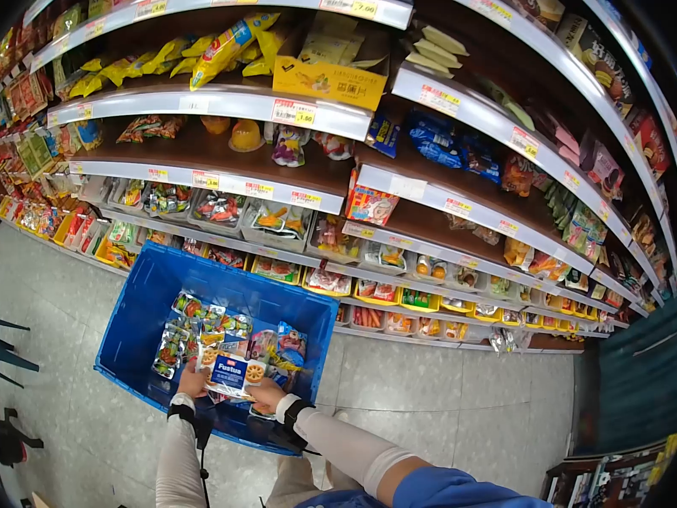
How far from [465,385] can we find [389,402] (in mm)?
541

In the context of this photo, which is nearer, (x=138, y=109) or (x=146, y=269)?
(x=138, y=109)

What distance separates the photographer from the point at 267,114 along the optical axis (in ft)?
1.212

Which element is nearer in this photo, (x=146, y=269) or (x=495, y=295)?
(x=146, y=269)

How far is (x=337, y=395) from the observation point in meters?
1.174

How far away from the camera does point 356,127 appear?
0.388 metres

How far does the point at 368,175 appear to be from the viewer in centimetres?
47.2

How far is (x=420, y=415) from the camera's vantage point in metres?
1.203

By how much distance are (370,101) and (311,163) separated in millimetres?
257

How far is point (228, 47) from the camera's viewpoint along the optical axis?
299 mm

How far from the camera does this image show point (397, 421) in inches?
45.88

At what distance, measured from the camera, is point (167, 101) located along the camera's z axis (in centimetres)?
34.2

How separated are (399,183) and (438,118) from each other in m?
0.288

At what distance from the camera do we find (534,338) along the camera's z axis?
4.567ft

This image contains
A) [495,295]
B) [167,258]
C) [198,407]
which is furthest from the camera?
[495,295]

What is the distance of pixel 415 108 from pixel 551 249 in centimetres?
54.2

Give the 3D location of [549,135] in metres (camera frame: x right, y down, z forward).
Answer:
(0.468, -0.264, 0.384)

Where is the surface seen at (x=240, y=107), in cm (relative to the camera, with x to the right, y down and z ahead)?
(-16.0, -24.7, 36.1)

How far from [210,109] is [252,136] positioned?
0.658 feet

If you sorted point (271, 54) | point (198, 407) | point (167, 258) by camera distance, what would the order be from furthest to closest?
1. point (167, 258)
2. point (198, 407)
3. point (271, 54)

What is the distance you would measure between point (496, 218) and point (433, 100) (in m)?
0.326

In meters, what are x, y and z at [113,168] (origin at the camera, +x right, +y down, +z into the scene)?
(-0.599, -0.238, 0.472)

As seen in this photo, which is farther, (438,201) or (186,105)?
(438,201)
